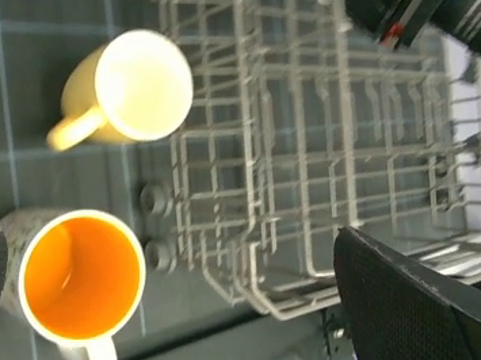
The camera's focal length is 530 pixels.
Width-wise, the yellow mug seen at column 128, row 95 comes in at 10.6 cm.
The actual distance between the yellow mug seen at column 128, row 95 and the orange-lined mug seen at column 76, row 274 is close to 15.7 cm.
